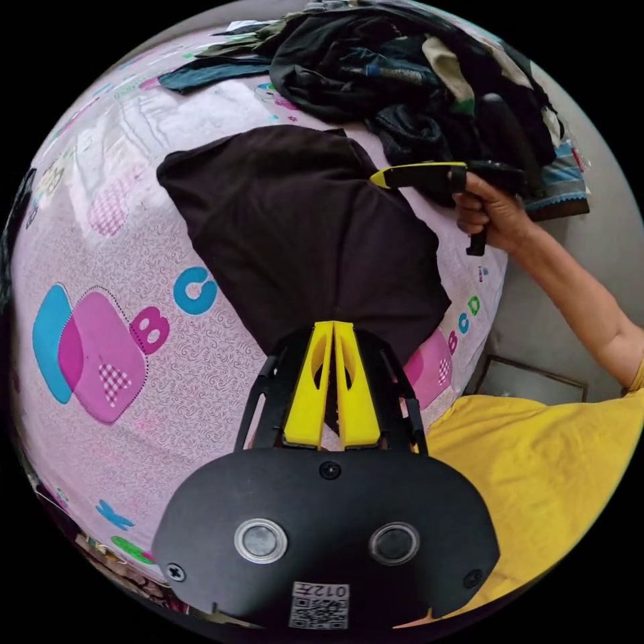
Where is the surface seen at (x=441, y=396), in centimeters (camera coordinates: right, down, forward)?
(22.7, 13.3, 31.0)

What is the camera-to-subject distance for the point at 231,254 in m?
0.16

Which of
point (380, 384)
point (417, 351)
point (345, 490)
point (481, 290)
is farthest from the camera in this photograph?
point (481, 290)

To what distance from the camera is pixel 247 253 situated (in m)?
0.16

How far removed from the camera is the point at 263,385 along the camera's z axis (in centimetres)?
8.0

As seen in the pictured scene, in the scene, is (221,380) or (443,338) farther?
(443,338)

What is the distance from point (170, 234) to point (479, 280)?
62.5 centimetres

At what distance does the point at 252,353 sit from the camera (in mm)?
182

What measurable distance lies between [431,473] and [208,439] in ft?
0.74

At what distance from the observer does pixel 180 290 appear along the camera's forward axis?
154 millimetres

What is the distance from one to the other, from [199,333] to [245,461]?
0.520 feet

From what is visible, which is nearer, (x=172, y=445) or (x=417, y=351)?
(x=172, y=445)

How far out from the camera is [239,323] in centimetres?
17.6

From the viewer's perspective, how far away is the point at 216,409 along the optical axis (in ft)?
0.57

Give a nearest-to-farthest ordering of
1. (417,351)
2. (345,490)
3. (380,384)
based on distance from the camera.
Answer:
(345,490)
(380,384)
(417,351)

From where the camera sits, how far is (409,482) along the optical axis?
4.2 cm

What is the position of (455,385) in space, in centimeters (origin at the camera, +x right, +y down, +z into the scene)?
(27.2, 12.0, 32.6)

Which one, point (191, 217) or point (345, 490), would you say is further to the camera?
point (191, 217)

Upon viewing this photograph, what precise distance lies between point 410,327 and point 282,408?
0.22m

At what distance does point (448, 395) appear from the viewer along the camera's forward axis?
314 millimetres

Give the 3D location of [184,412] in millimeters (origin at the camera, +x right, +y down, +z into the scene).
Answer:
(-155, 94, 160)

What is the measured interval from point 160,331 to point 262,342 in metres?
0.11
